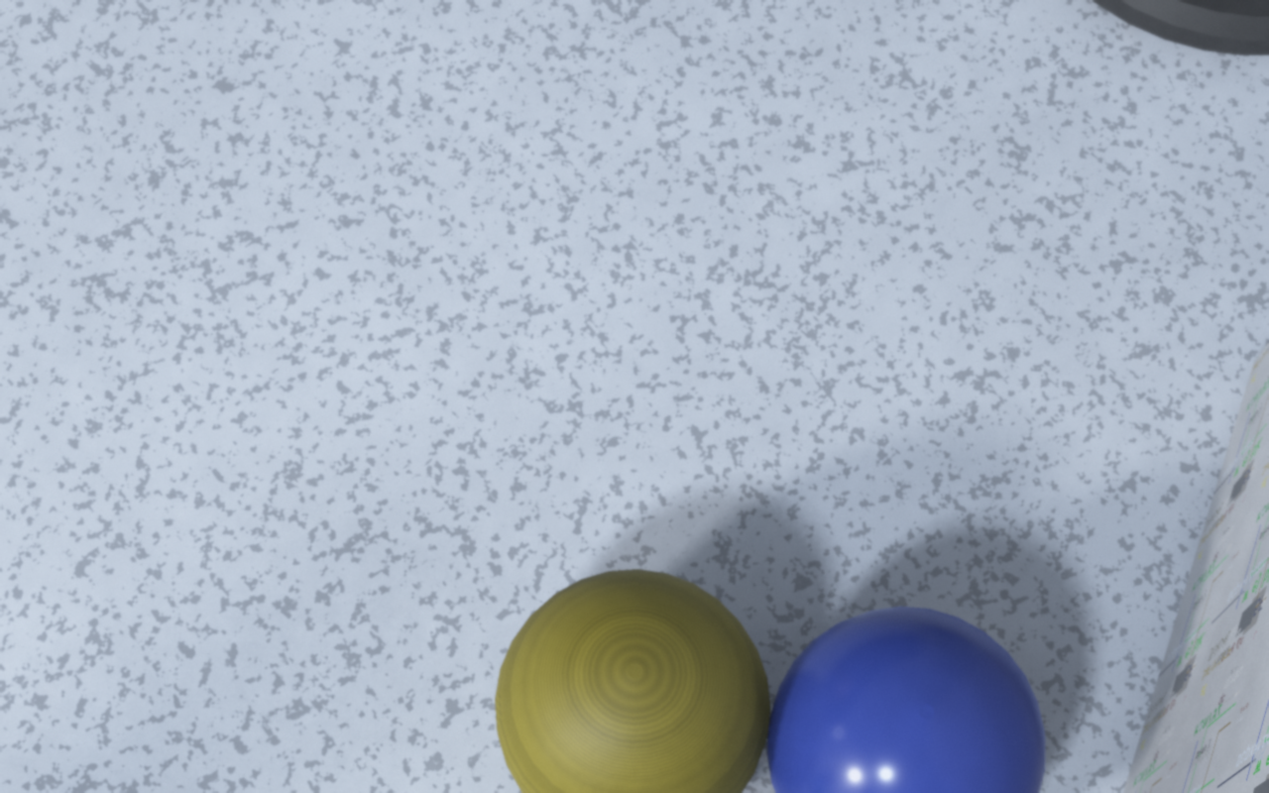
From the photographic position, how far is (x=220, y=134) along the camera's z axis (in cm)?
58.2

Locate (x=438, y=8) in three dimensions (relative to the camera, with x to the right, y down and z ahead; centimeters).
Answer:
(-5.9, -11.7, 60.1)

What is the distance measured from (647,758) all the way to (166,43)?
0.275 metres

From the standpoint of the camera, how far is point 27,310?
22.02 inches

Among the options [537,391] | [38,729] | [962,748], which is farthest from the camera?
[537,391]

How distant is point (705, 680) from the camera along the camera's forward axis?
18.01 inches

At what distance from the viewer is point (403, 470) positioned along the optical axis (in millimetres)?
543

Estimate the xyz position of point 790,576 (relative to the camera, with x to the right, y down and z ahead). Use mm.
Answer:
(42, 48, 533)

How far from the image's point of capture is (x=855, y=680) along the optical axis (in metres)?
0.459

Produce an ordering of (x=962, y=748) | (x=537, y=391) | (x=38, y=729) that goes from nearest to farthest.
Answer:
(x=962, y=748), (x=38, y=729), (x=537, y=391)

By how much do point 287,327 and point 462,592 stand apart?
93 millimetres

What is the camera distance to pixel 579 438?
54.7 cm

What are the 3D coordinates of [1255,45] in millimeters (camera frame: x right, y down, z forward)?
(183, -104, 589)

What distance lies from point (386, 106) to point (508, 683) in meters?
0.197

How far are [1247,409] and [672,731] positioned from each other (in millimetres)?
194

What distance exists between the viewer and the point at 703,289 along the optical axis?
566 mm

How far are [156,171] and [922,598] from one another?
250mm

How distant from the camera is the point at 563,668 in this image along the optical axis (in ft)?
1.502

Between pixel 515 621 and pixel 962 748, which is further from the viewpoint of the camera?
pixel 515 621

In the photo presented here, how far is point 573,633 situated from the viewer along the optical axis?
462mm

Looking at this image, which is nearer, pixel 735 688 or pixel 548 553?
pixel 735 688

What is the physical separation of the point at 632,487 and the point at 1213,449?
0.161 metres
